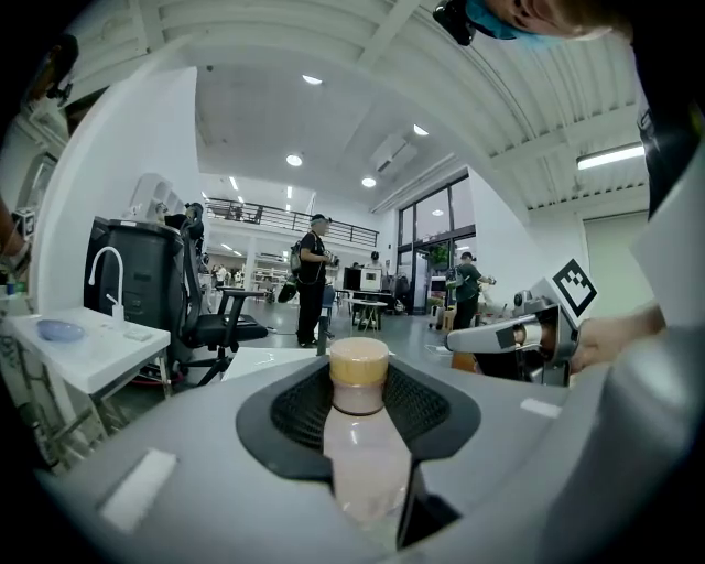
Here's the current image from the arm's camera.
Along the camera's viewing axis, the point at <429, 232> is 5.266 m out.
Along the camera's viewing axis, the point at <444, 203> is 4.713 m out.
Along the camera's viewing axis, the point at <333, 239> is 6.123 m out.
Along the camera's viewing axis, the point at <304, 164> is 4.993 m out.
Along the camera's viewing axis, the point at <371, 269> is 3.278 m out.
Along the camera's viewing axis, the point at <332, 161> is 4.966 m out.
